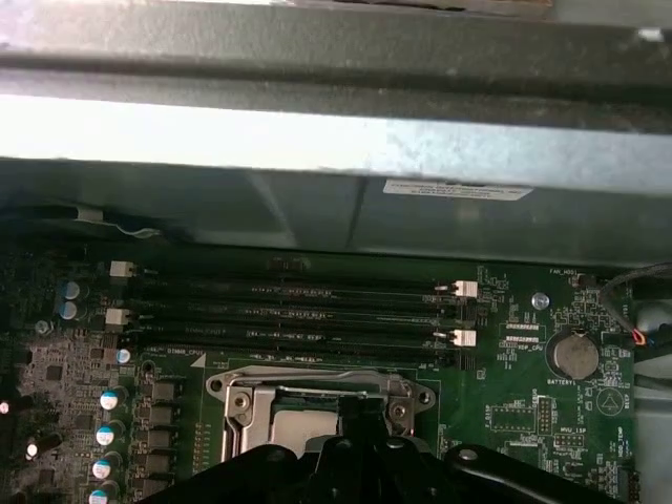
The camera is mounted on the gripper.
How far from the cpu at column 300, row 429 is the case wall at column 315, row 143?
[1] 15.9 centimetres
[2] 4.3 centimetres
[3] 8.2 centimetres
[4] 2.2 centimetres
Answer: [1] 15.9 centimetres
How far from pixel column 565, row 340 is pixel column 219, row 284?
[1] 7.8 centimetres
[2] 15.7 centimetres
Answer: [2] 15.7 centimetres
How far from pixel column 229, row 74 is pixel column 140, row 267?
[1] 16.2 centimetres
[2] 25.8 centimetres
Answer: [1] 16.2 centimetres
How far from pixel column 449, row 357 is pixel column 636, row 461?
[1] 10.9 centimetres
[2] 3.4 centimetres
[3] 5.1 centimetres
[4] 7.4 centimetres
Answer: [1] 10.9 centimetres
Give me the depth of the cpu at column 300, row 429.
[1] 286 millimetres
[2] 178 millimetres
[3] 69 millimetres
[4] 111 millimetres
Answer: [2] 178 millimetres
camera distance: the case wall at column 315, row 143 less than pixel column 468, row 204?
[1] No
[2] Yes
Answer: [2] Yes
